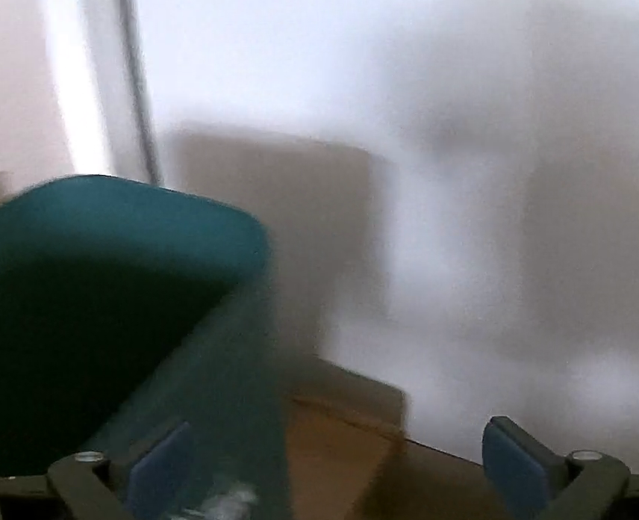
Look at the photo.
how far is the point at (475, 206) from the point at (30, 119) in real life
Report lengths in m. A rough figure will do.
Approximately 0.44 m.
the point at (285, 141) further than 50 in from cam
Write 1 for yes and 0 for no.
0
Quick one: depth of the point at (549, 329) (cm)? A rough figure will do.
Approximately 46 cm.
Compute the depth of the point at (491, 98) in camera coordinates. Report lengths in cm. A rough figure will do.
Approximately 38 cm.
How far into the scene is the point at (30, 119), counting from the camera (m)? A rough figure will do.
Approximately 0.51 m.
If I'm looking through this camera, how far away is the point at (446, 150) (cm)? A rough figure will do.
Approximately 42 cm.
